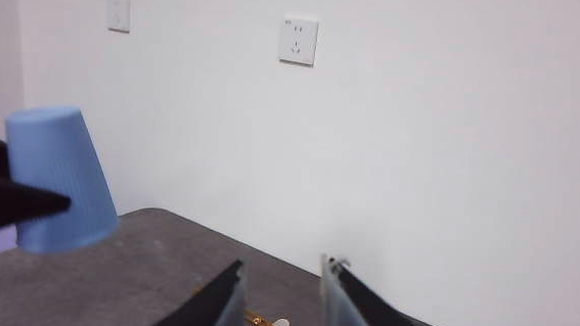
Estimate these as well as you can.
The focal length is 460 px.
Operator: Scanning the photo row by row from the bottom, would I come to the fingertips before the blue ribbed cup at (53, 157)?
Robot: Yes.
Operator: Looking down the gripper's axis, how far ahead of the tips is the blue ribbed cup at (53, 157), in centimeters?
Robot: 19.5cm.
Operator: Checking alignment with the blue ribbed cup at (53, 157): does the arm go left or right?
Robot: Left.
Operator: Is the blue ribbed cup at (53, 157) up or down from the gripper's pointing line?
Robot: Down.
